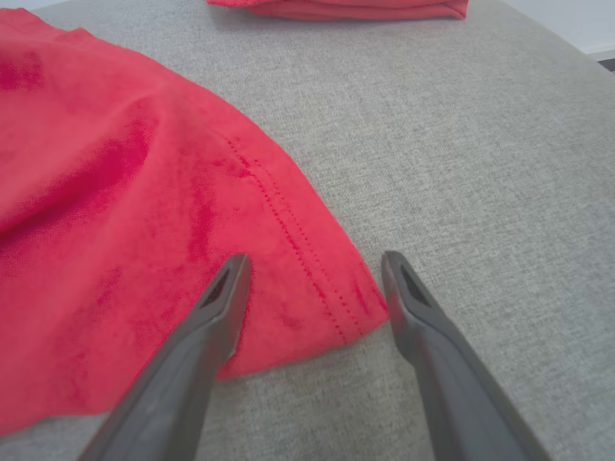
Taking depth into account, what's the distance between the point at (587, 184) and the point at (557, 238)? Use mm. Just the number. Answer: 37
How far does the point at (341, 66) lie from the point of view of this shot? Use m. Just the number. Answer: 0.184
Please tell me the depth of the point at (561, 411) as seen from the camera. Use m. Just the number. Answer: 0.088
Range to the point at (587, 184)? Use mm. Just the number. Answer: 132
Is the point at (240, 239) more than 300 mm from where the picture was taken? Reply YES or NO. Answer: NO.
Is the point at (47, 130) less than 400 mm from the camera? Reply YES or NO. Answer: YES.
